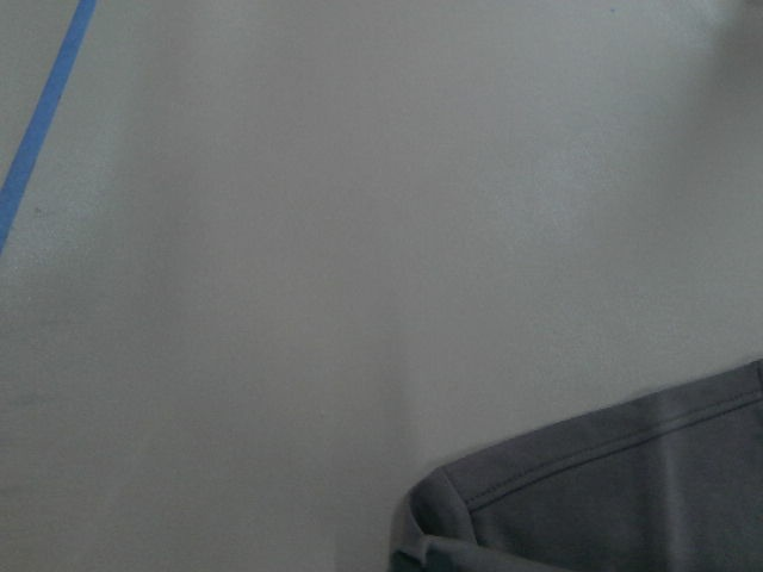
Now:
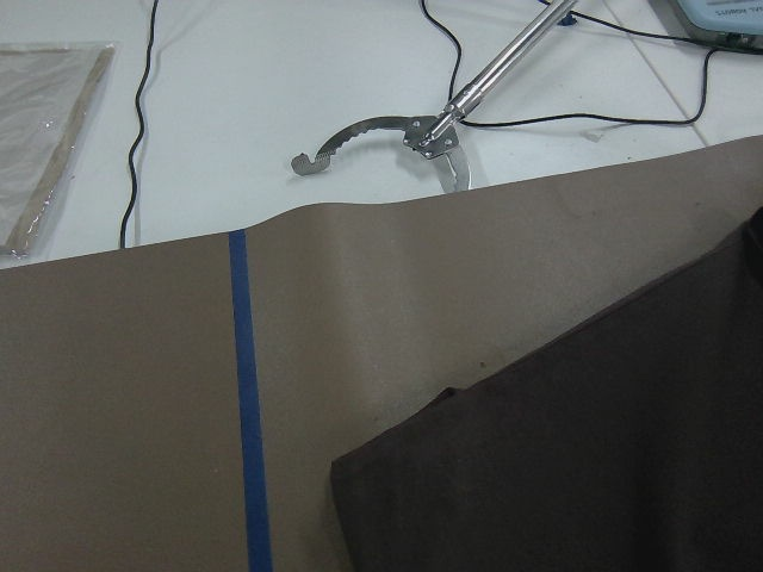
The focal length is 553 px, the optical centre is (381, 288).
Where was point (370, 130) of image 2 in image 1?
out of view
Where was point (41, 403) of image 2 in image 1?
out of view
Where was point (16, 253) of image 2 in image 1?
out of view
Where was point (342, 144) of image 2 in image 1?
out of view
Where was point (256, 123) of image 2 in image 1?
out of view
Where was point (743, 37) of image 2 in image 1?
out of view
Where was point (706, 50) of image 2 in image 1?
out of view
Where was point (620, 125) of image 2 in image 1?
out of view
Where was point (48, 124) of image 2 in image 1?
out of view
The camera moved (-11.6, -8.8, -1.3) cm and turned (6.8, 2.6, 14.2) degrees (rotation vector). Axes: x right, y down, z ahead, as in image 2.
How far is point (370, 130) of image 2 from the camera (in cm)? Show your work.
Same point in image 1: out of view, so can't triangulate
Depth ≈ 52.0 cm
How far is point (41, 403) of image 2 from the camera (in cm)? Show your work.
Same point in image 1: out of view, so can't triangulate
Depth ≈ 28.4 cm
